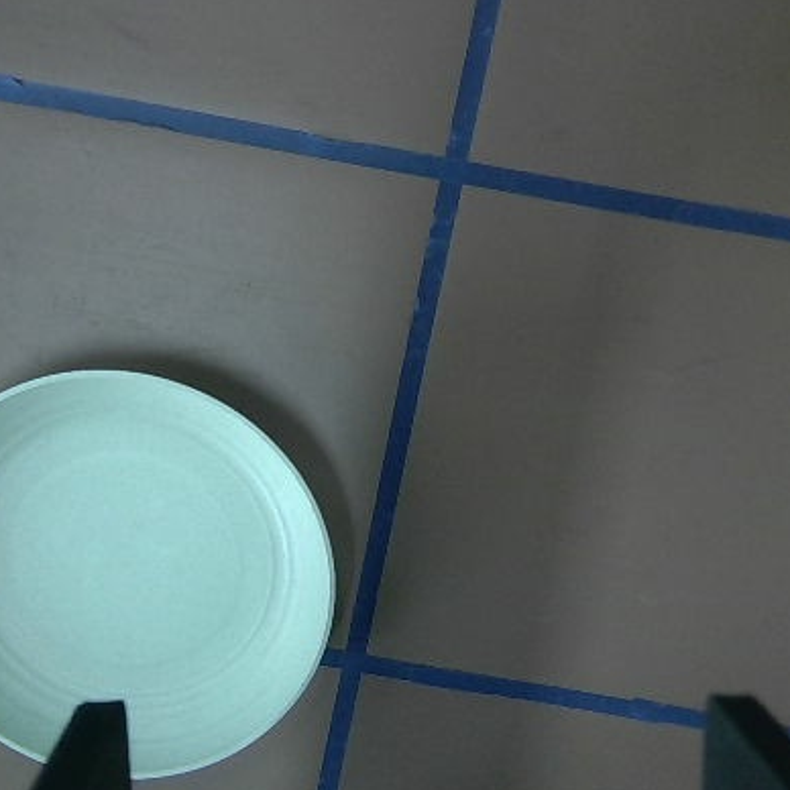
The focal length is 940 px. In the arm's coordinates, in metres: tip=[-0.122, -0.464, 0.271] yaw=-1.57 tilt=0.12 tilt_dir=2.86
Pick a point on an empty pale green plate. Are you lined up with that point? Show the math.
Empty pale green plate: at (113, 573)
Where the gripper would land: (384, 376)
Gap right in the picture: about -0.129 m
Gap up in the picture: about -0.095 m
Picture right, in the arm's axes = (cos(yaw), sin(yaw)) = (cos(-1.57), sin(-1.57)) = (0.001, -1.000)
Picture up, in the arm's axes = (-sin(yaw), cos(yaw)) = (1.000, 0.001)
Move = gap right * picture right + gap up * picture up = -0.129 * (0.001, -1.000) + (-0.095) * (1.000, 0.001) = (-0.095, 0.129) m
New position = tip + move = (-0.122, -0.464) + (-0.095, 0.129) = (-0.217, -0.335) m
Distance to move = sqrt((-0.095)^2 + 0.129^2) = 0.160 m
Lined up (within 0.02 m)? 0.160 >= 0.02, so no
